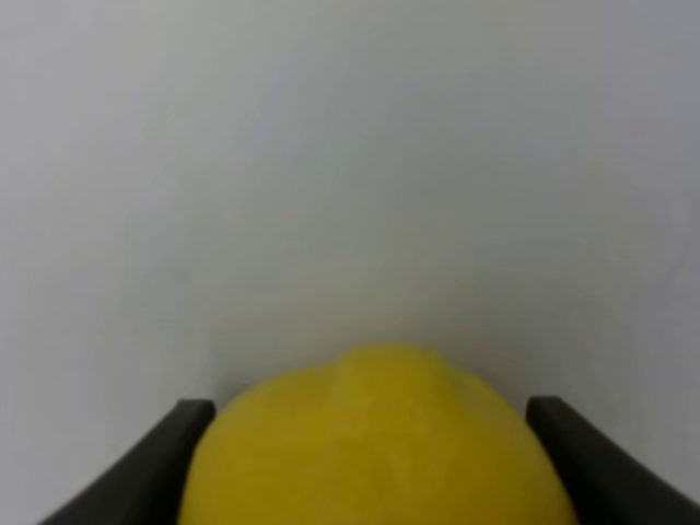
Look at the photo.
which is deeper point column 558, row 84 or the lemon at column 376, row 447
point column 558, row 84
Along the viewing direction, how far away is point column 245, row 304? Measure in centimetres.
about 12.4 centimeters
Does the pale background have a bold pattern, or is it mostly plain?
Mostly plain
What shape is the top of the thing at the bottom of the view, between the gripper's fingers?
Rounded, with a small bump
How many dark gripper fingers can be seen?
Two
